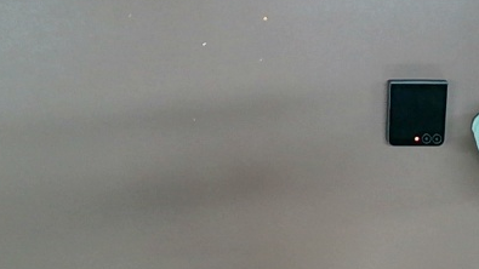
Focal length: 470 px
(1) Looking at the small black phone @ (416, 99), how wide is it?
Solution: Approx. 2.8 inches.
(2) What depth does the camera see the small black phone @ (416, 99) at?
Solution: Approx. 23.0 inches.
